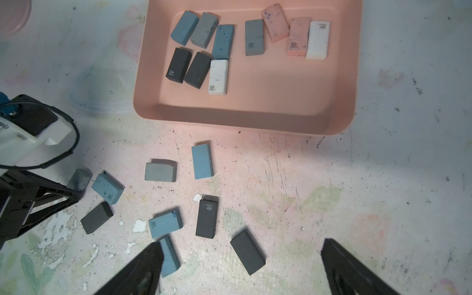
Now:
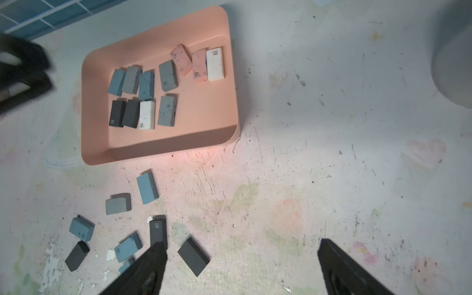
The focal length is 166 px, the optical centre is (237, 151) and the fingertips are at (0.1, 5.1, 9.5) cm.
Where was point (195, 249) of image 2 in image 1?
[252, 244]
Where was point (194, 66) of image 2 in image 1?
[292, 35]
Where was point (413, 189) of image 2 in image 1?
out of view
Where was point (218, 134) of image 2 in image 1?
[306, 122]
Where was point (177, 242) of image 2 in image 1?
[228, 231]
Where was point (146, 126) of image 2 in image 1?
[218, 89]
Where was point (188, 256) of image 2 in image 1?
[244, 249]
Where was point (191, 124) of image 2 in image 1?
[272, 102]
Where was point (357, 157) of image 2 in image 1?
[466, 189]
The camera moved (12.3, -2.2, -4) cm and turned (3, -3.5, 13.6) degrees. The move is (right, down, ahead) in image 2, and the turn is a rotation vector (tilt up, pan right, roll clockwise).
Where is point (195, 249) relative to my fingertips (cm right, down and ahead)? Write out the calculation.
Match in image 1: (252, 244)
Lens distortion: small
With the camera's turn undone = (252, 244) rotated by (-3, 3.5, -13.6) degrees = (286, 249)
Disparity in x = 286 - 195 = 91 px
Pixels from centre = 286 - 237 = 49 px
Depth = (focal length * move right - pixels from centre * move ahead) / disparity = (166 * 12.3 - 49 * (-4)) / 91 = (2041.8 - (-196)) / 91 = 2237.8 / 91 = 24.6 cm
Right of the camera: about -6.2 cm
Down from the camera: about 13.5 cm
Offset = (right, down, depth) - fingertips = (-6.2, 13.5, 24.6) - (0.1, 5.1, 9.5) = (-6.3, 8.4, 15.1) cm
If I closed now, would that point be between the fingertips? no
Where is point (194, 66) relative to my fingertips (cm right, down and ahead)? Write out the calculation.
Match in image 1: (292, 35)
Lens distortion: small
With the camera's turn undone = (292, 35) rotated by (-3, 3.5, -13.6) degrees = (274, 35)
Disparity in x = 274 - 194 = 80 px
Pixels from centre = 274 - 237 = 37 px
Depth = (focal length * move right - pixels from centre * move ahead) / disparity = (166 * 12.3 - 37 * (-4)) / 80 = (2041.8 - (-148)) / 80 = 2189.8 / 80 = 27.4 cm
Right of the camera: about -7.1 cm
Down from the camera: about -13.2 cm
Offset = (right, down, depth) - fingertips = (-7.1, -13.2, 27.4) - (0.1, 5.1, 9.5) = (-7.2, -18.3, 17.9) cm
If I closed now, would that point be between the fingertips? no
